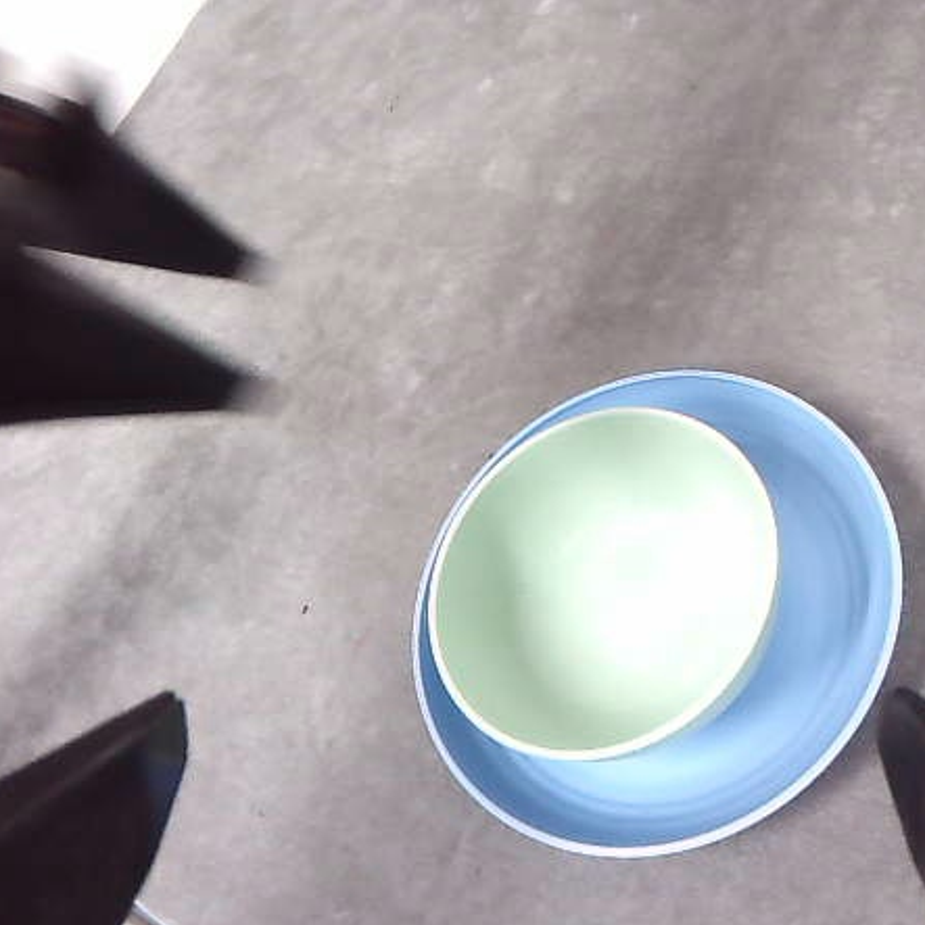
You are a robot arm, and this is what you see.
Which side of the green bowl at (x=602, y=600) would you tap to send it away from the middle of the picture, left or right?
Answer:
left
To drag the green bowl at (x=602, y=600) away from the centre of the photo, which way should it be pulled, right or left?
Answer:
right
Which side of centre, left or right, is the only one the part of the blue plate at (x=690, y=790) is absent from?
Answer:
left
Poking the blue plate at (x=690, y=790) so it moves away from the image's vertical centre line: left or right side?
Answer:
left
